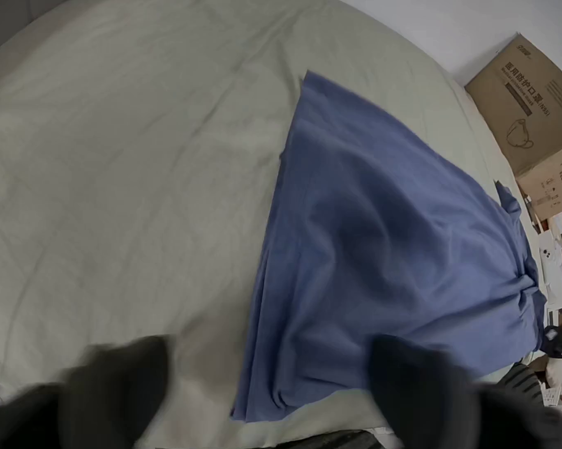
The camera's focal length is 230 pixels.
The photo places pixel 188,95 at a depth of 0.17 m.
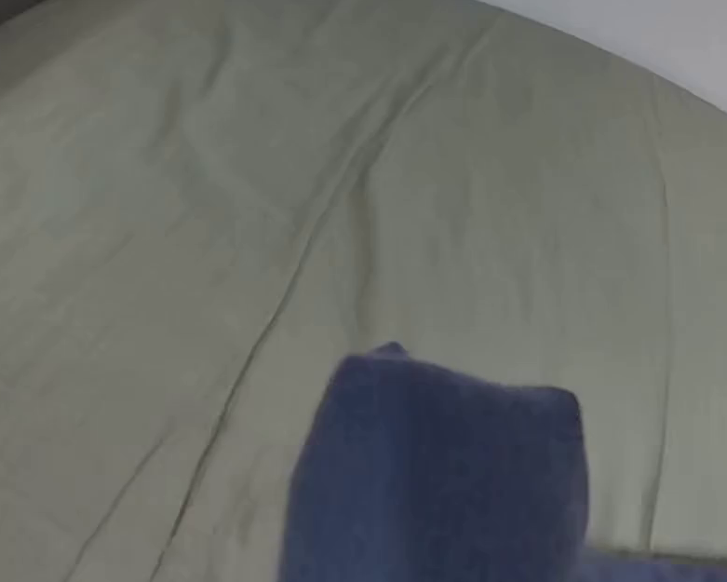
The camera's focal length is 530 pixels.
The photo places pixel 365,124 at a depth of 0.47 m.
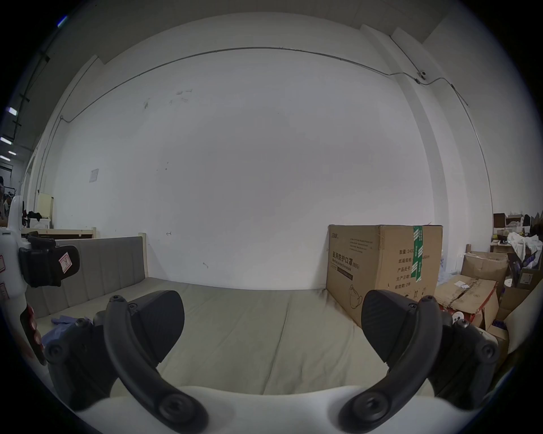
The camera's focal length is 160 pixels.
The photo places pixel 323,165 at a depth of 1.20 m.
